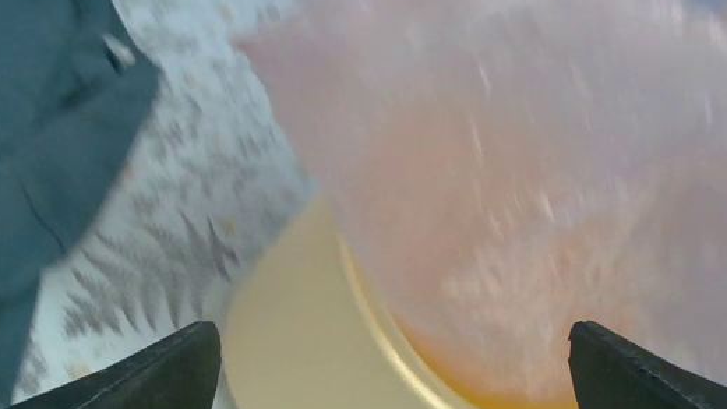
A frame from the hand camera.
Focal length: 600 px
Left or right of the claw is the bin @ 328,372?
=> Left
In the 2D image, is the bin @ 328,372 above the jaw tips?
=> No
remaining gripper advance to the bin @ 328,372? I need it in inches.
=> 3.6 inches
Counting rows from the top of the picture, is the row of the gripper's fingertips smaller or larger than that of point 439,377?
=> Smaller
